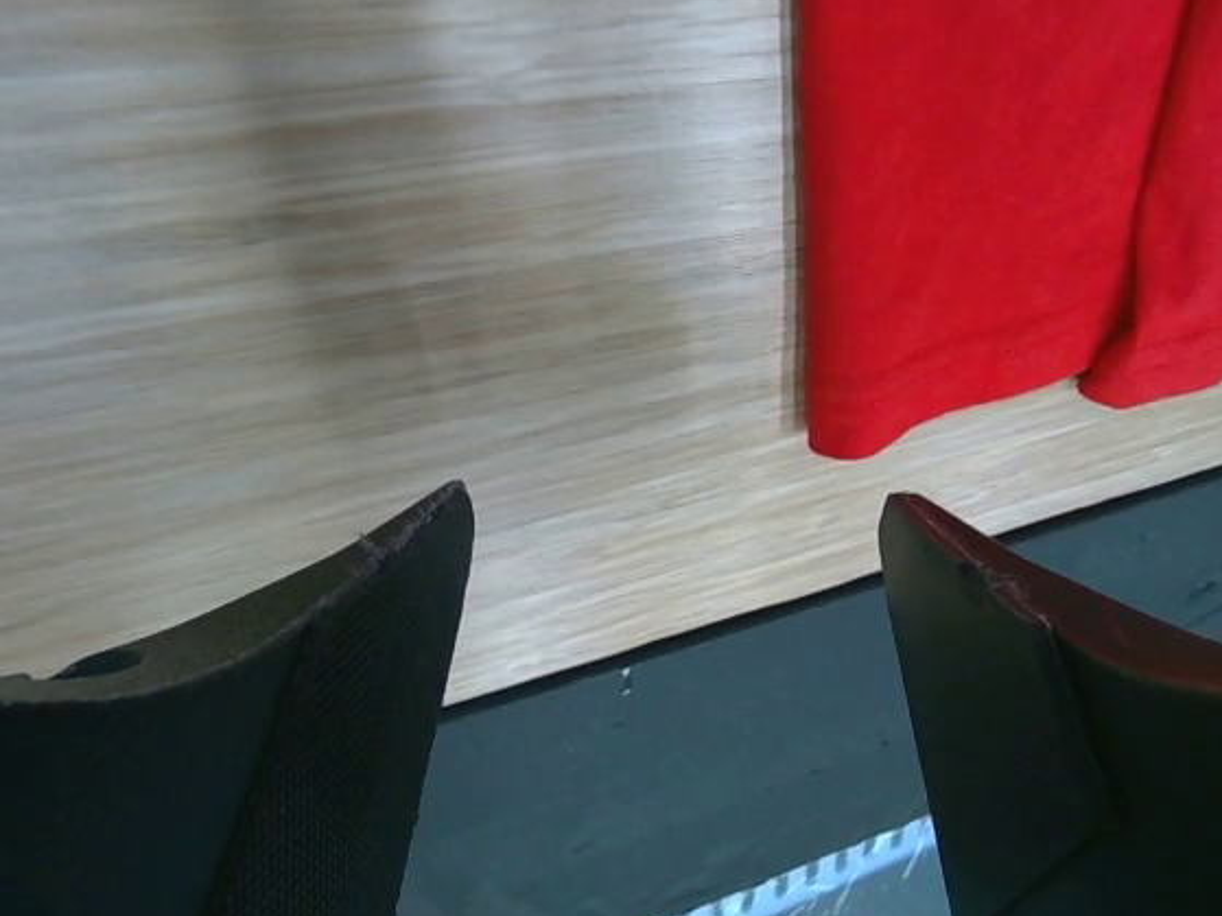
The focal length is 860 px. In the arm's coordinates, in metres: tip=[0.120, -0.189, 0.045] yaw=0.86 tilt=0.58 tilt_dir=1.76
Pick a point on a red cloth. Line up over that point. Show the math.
Red cloth: at (1100, 119)
Going straight down, the gripper lands at: (618, 427)
Offset right in the picture ~ 0.109 m
Offset up in the picture ~ 0.059 m
Picture right, in the arm's axes = (cos(yaw), sin(yaw)) = (cos(0.86), sin(0.86)) = (0.652, 0.758)
Picture up, in the arm's axes = (-sin(yaw), cos(yaw)) = (-0.758, 0.652)
Move = offset right * picture right + offset up * picture up = 0.109 * (0.652, 0.758) + 0.059 * (-0.758, 0.652) = (0.026, 0.121) m
New position = tip + move = (0.120, -0.189) + (0.026, 0.121) = (0.146, -0.068) m
Distance to move = sqrt(0.026**2 + 0.121**2) = 0.124 m
Lined up to begin with (within 0.02 m)? 0.124 >= 0.02, so no
